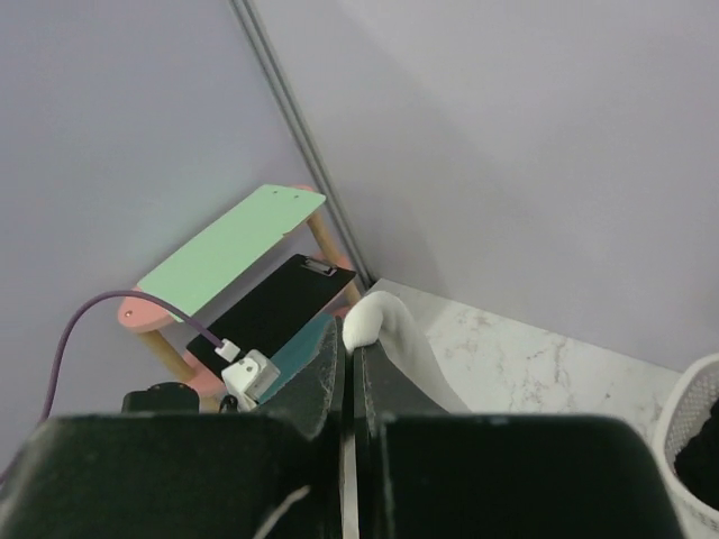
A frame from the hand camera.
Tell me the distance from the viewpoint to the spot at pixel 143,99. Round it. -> 73 cm
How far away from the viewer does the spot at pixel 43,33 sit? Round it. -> 62 cm
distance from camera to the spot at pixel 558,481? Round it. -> 3 cm
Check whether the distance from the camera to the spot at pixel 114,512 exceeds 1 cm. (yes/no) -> Yes
